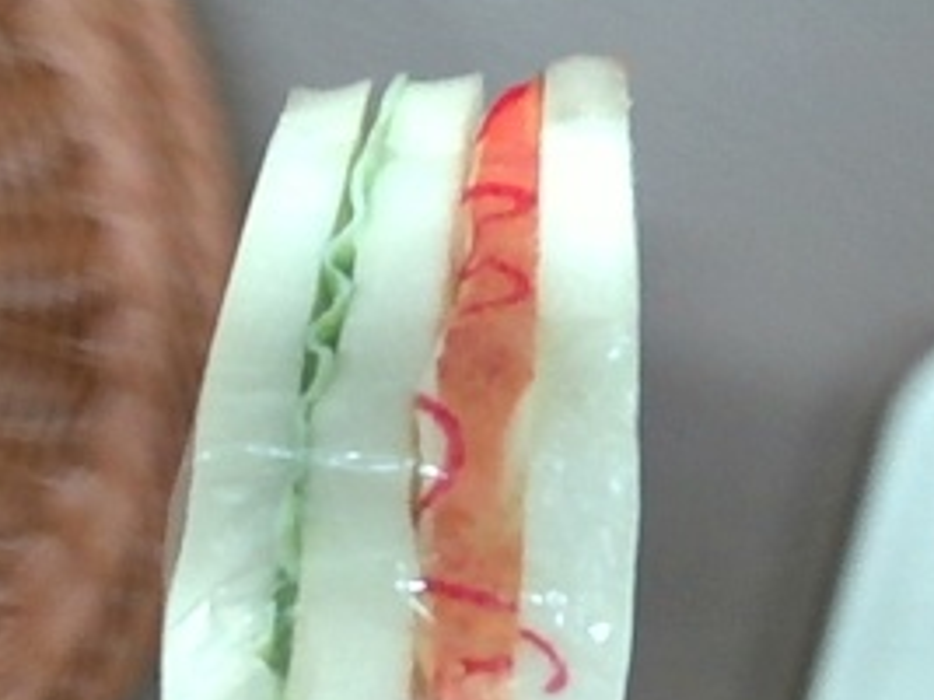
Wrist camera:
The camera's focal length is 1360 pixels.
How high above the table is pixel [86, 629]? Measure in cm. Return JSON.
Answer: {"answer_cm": 5.6}
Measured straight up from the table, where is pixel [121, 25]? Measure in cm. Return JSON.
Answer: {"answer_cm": 6.1}
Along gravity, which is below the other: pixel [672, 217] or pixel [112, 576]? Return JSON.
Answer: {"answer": "pixel [672, 217]"}
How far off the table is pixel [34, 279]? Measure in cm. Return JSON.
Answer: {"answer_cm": 1.7}
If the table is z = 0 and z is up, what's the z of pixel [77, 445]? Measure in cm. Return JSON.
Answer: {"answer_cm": 2.2}
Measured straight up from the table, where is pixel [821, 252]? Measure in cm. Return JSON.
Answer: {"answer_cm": 0.0}
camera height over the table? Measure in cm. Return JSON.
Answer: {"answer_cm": 32.1}
